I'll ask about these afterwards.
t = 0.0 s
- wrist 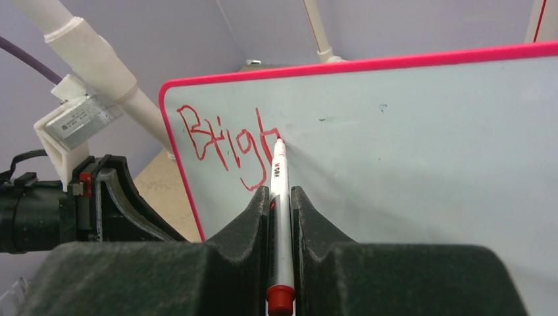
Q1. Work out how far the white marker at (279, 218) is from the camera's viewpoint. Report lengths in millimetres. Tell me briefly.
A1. About 121 mm.

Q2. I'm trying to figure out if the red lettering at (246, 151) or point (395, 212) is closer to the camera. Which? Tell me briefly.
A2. Going with point (395, 212).

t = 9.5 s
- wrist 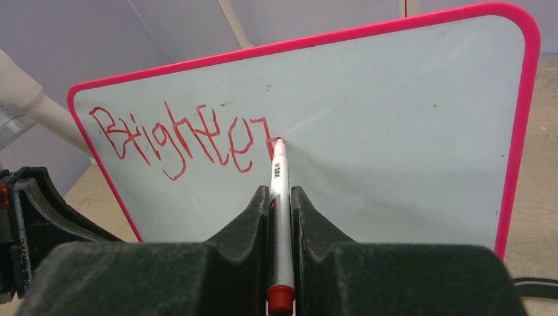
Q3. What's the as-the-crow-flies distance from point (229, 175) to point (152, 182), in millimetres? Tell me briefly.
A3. Around 88 mm, point to point.

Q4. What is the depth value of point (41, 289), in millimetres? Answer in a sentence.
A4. That's 30 mm.

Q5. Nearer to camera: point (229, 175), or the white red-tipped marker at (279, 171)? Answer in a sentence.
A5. The white red-tipped marker at (279, 171) is nearer the lens.

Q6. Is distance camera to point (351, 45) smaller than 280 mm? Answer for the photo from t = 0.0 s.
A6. no

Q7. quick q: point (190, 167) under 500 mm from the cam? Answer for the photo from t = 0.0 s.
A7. yes

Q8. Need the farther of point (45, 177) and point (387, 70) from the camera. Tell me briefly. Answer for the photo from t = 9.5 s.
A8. Point (45, 177), by depth.

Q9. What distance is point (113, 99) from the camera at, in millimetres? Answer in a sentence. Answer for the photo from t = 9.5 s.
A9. It's 239 mm away.

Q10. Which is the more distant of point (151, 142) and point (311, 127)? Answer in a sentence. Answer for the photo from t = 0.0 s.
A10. Point (151, 142) is more distant.

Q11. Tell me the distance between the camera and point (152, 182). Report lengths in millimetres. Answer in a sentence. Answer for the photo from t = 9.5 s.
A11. Point (152, 182) sits about 274 mm away.

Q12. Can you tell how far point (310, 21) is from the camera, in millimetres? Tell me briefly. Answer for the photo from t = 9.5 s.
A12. 587 mm.

